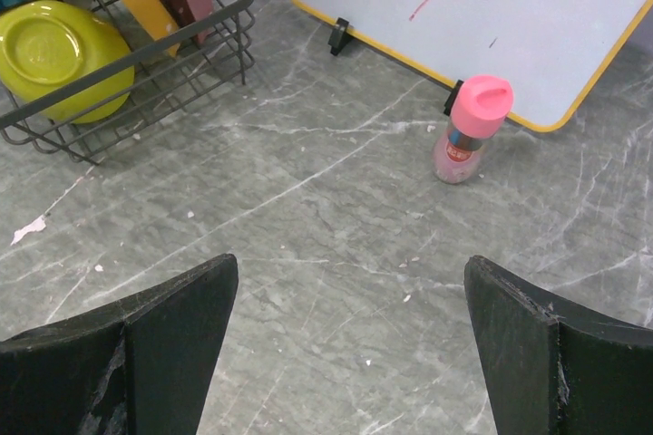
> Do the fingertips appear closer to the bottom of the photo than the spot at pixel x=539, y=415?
No.
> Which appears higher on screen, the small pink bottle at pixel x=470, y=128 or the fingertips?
The small pink bottle at pixel x=470, y=128.
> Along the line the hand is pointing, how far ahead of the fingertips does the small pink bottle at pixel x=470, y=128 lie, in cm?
About 17.4cm.
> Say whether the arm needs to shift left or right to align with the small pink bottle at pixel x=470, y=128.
Right!
